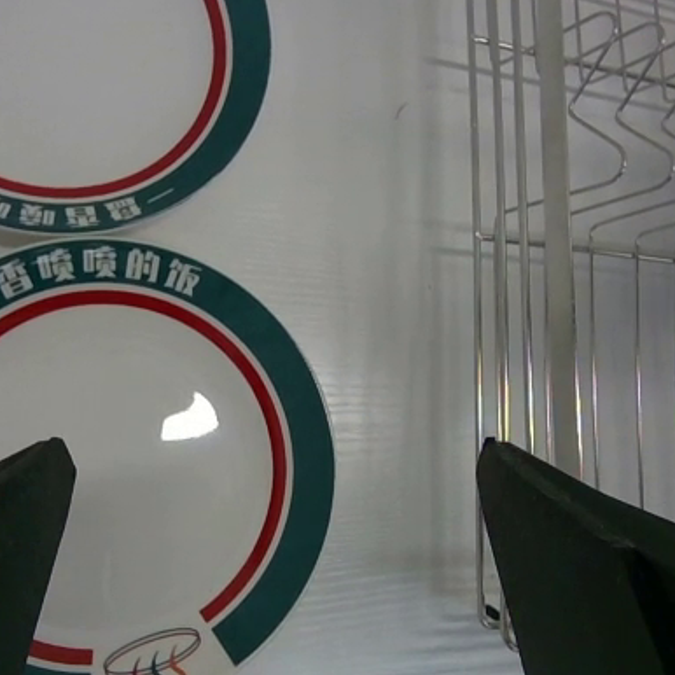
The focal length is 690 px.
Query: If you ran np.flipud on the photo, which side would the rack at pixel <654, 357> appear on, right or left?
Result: right
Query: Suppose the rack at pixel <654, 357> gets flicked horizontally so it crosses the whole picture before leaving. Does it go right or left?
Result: left
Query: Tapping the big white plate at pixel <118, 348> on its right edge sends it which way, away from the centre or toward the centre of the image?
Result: away from the centre
